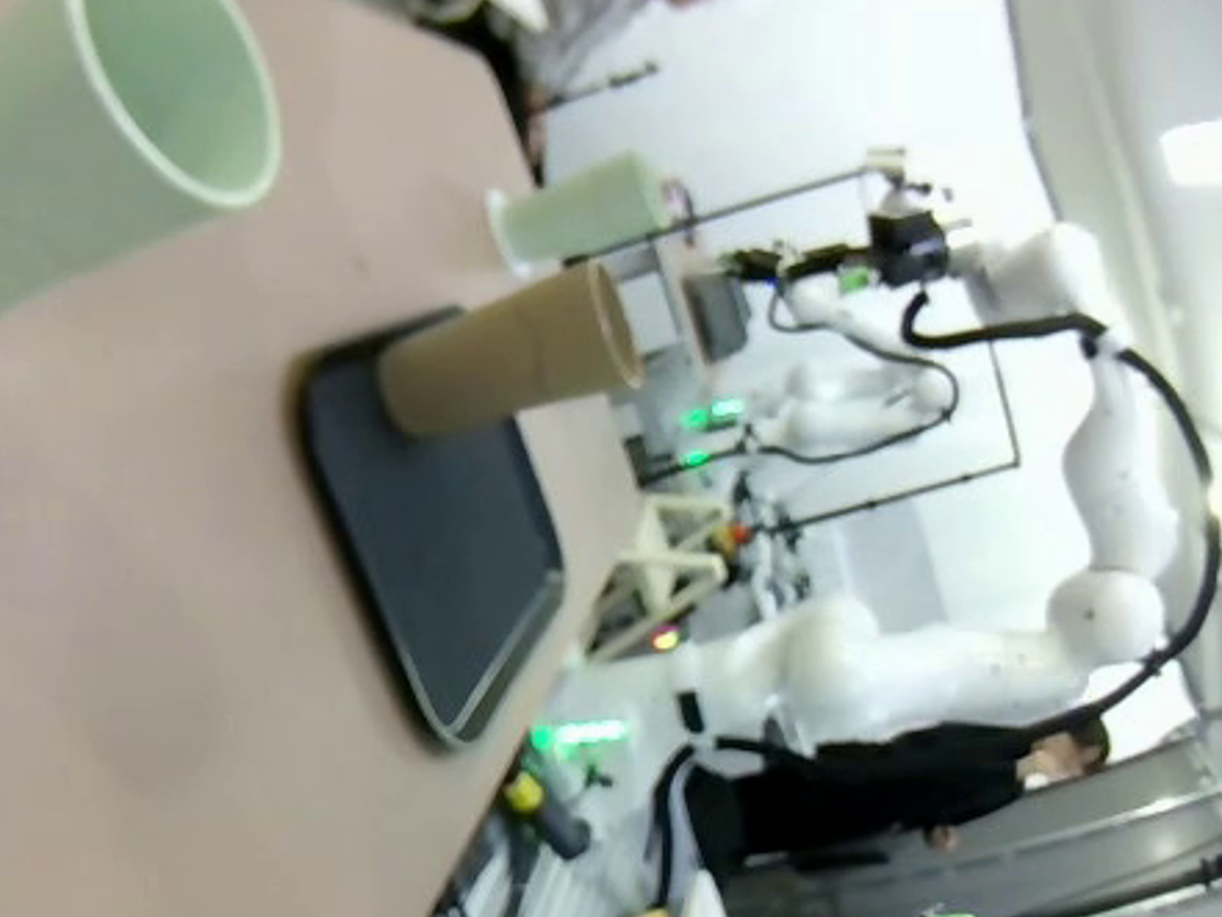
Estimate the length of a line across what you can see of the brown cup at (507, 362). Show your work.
Real size: about 6.8 cm
Edge pixels: (493, 303), (519, 408)
Apparent size = sqrt((519 - 493)^2 + (408 - 303)^2) = 108 px
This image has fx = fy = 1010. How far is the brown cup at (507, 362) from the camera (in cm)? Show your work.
Distance = focal length * real size / apparent size = 1010 * 6.8 / 108 = 63.6 cm
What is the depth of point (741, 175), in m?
3.384
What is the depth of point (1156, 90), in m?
2.579
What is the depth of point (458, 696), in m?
0.650
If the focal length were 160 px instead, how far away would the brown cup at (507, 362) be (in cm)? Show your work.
Distance = focal length * real size / apparent size = 160 * 6.8 / 108 = 10.1 cm
